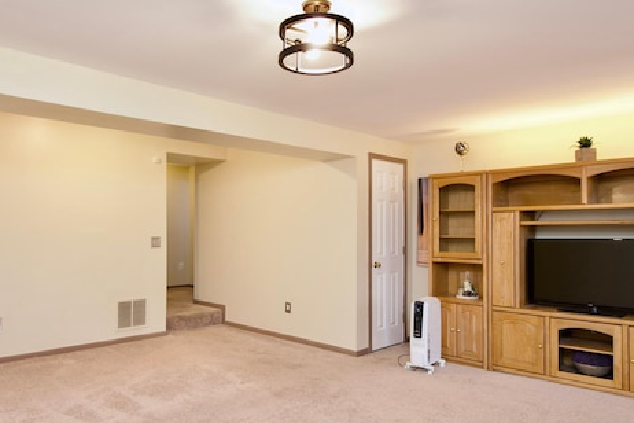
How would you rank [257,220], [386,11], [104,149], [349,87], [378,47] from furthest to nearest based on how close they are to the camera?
[257,220], [104,149], [349,87], [378,47], [386,11]

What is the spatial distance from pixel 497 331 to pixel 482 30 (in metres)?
3.13

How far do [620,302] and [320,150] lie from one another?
2.93 metres

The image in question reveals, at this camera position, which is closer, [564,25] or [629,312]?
[564,25]

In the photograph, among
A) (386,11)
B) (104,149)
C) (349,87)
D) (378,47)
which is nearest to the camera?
(386,11)

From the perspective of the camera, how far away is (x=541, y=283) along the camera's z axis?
15.7ft

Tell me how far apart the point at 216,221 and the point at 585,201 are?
4.44 metres

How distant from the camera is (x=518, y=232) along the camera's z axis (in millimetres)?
4742

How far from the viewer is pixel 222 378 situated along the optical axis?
4235 mm

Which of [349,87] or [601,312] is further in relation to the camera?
[601,312]

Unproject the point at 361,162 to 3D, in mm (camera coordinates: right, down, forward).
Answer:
(472, -531, 5318)

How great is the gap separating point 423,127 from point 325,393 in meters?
2.77

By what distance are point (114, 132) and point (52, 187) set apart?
0.95 metres

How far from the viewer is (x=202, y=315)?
6.29 m

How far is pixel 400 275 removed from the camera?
5.90 meters

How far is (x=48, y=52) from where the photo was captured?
108 inches

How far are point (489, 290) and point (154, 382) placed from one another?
3252mm

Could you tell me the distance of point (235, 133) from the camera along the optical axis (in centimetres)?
399

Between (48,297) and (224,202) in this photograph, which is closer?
(48,297)

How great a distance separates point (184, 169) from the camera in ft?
29.3

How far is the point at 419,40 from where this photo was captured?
2749 millimetres

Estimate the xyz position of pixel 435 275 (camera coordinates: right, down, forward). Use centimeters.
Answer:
(127, 69, 538)

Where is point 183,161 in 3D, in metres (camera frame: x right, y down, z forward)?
(-1.91, -0.71, 6.72)
